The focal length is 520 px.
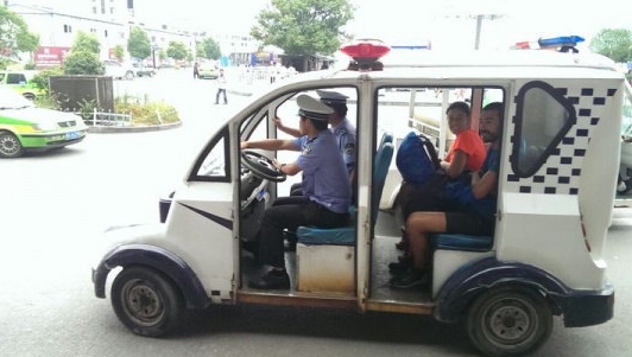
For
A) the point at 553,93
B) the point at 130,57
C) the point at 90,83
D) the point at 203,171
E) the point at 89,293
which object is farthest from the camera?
the point at 130,57

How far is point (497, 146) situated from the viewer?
12.0 ft

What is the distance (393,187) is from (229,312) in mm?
2198

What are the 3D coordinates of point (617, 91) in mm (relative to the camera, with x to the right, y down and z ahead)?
(1823, -525, 3112)

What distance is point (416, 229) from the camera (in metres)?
3.76

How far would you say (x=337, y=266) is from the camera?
3693 millimetres

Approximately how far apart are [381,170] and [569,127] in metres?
1.28

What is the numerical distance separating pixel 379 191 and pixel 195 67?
44.1 m

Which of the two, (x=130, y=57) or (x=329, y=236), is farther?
(x=130, y=57)

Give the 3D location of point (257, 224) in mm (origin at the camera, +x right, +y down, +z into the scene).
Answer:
(-501, 395, 4426)

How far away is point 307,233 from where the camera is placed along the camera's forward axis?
12.2ft

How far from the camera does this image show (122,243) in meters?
3.79

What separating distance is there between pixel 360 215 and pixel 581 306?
5.09ft

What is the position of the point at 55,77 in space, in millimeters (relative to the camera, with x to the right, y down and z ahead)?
(-7730, -2995, 15436)

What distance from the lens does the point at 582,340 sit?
386 cm

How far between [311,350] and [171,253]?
1221 millimetres

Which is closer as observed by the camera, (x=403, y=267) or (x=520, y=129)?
(x=520, y=129)

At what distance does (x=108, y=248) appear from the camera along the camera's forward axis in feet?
12.6

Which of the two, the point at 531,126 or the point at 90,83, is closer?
the point at 531,126

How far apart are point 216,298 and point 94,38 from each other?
4861 cm

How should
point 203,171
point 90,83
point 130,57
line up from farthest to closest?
point 130,57, point 90,83, point 203,171

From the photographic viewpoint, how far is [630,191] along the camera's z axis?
6498 mm

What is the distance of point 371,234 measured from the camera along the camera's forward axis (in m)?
3.66
